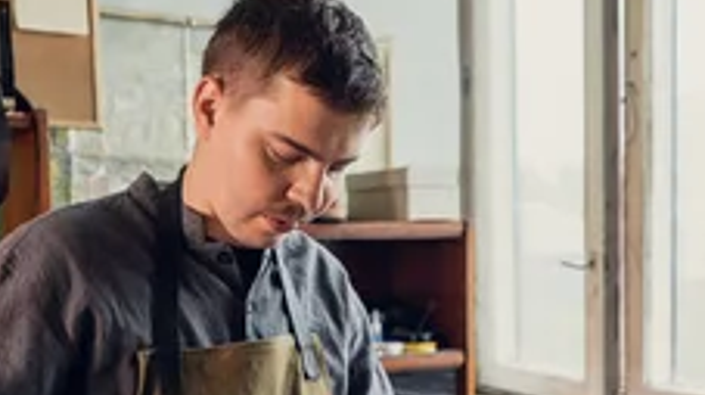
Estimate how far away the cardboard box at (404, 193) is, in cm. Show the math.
Opposite edges: (346, 194), (461, 191)
Real size ≈ 28.8 cm
Size in pixels = √((461 − 346)² + (194 − 191)²) = 115 px
Focal length ≈ 1190 px
Depth = focal length × real size / size in pixels = 1190 × 28.8 / 115 = 298.0 cm
